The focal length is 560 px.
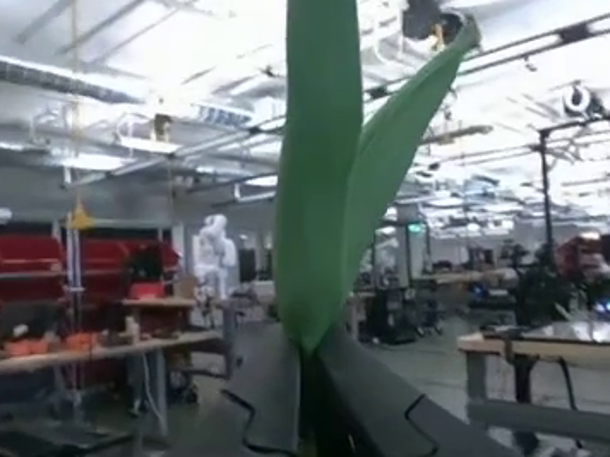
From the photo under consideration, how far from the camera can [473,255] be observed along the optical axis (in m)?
4.985

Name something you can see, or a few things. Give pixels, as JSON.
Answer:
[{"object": "stalk", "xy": [314, 284]}]

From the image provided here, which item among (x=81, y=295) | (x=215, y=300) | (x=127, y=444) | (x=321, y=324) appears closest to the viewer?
(x=321, y=324)

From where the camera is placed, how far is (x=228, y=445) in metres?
0.060

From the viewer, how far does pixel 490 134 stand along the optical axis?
4.931 metres

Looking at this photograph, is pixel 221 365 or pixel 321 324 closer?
pixel 321 324

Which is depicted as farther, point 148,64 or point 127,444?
point 148,64

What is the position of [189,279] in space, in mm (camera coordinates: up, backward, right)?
(-395, -4166, -892)

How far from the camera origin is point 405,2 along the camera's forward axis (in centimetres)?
403.7

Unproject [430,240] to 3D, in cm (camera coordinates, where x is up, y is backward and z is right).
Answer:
(-11.3, -509.2, 111.4)

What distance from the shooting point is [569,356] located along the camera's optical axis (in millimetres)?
2243

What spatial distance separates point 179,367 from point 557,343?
8.751 feet

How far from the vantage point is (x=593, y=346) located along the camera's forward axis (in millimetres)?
2185

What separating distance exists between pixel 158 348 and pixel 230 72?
8.314ft

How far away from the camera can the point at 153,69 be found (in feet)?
15.016

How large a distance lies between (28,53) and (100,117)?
2.931ft

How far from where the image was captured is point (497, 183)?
16.259 feet

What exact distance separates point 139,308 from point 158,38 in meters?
2.045
